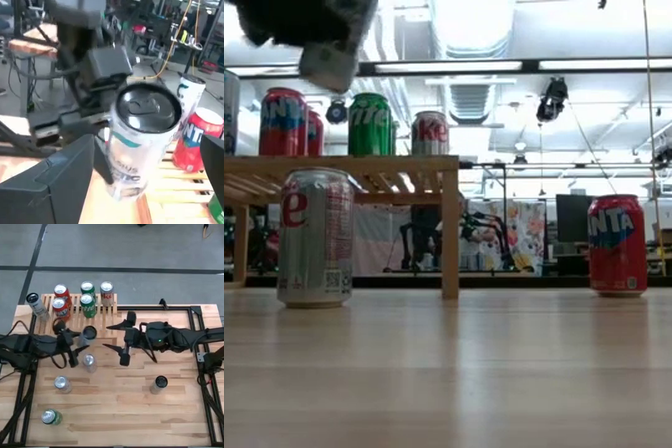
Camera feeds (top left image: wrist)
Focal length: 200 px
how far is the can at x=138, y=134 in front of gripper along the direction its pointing Around 39mm.
